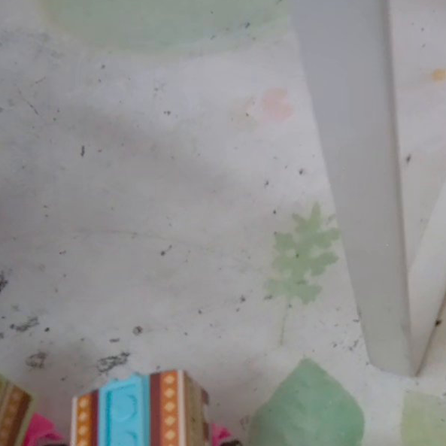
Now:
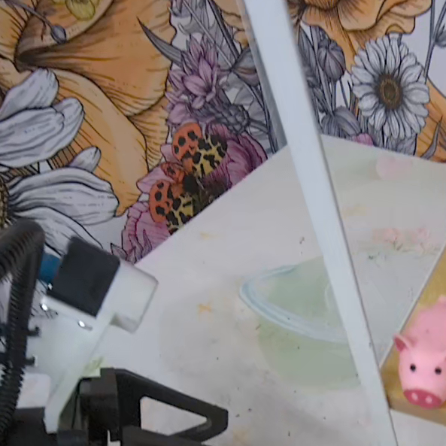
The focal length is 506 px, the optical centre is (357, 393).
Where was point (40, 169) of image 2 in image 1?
out of view
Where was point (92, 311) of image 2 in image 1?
moved
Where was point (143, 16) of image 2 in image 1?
out of view
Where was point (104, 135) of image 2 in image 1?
out of view
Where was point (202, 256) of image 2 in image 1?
out of view
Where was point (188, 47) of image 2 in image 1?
out of view
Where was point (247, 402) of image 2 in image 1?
out of view
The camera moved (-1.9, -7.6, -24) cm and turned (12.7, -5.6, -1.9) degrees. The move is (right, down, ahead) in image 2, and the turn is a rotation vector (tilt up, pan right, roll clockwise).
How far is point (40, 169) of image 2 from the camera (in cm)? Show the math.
Match in image 1: out of view, so can't triangulate
Depth by eye ~ 58.0 cm
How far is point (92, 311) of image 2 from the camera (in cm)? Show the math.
Match in image 1: it moved, so can't triangulate
Depth by eye ~ 25.5 cm
